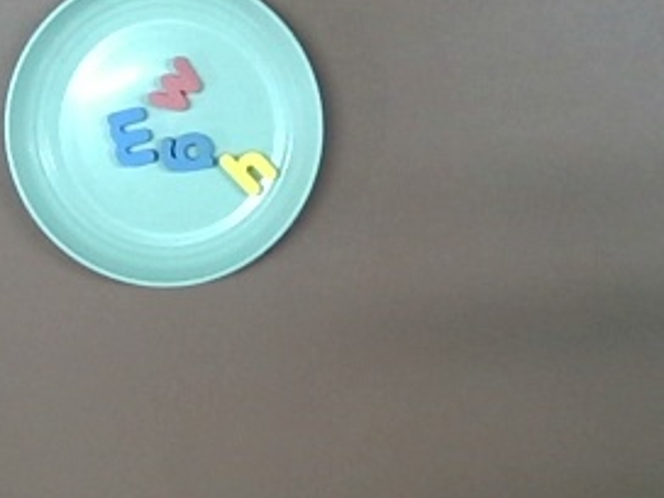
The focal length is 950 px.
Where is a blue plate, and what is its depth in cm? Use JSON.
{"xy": [162, 120], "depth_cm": 61.1}
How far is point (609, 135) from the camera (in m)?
0.612
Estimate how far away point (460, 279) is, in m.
0.626
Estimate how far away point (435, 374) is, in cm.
63.5
